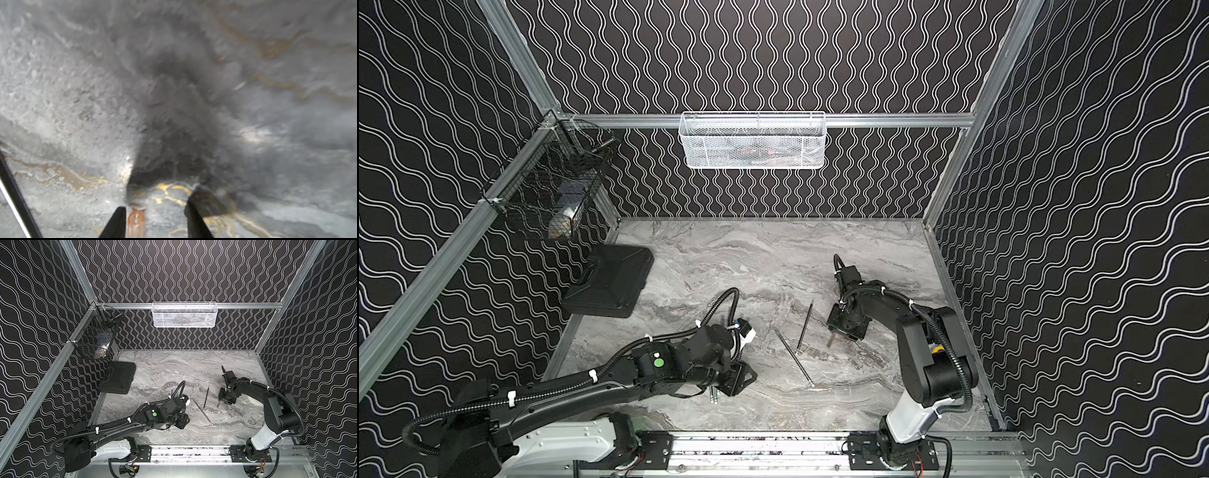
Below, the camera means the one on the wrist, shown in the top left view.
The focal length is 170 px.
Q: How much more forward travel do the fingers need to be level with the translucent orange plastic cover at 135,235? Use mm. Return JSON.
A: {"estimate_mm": 5}
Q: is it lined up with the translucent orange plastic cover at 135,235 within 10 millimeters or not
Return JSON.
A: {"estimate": false}
